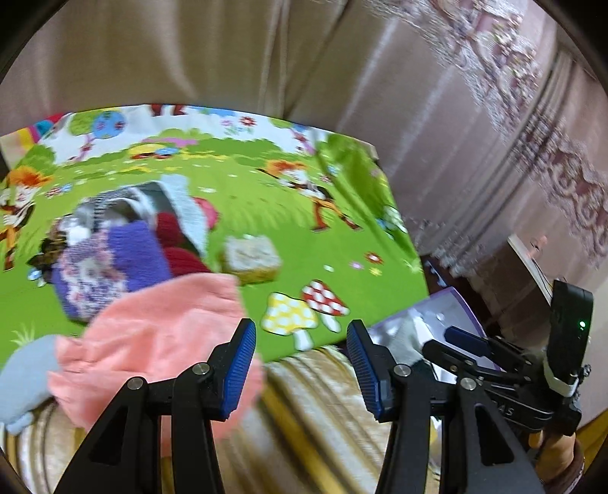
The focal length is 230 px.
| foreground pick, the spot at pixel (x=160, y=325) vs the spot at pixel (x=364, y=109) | the spot at pixel (x=160, y=325) |
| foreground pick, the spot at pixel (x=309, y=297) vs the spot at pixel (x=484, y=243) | the spot at pixel (x=309, y=297) |
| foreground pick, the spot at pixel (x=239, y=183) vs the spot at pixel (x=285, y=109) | the spot at pixel (x=239, y=183) |
